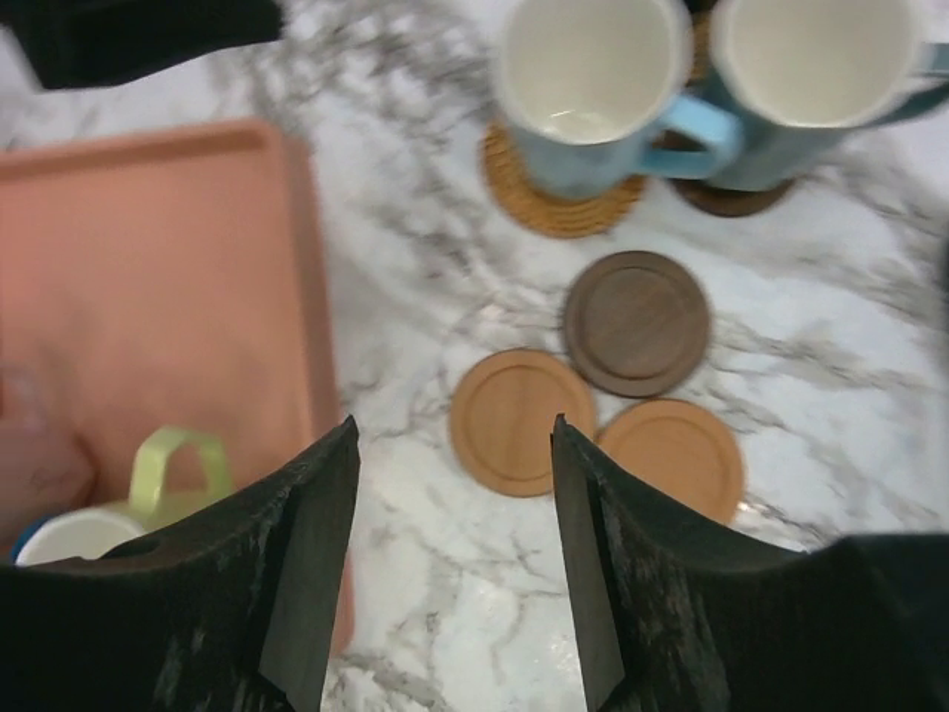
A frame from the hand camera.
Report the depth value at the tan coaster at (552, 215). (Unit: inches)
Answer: About 14 inches from the camera.
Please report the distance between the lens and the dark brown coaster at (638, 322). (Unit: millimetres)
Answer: Depth: 352 millimetres.
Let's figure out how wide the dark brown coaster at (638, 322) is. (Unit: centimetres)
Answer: Maybe 9 centimetres.
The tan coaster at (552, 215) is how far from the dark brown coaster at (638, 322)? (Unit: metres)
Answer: I get 0.08 metres.
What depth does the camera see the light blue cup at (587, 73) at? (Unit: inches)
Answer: The light blue cup at (587, 73) sits about 11 inches away.
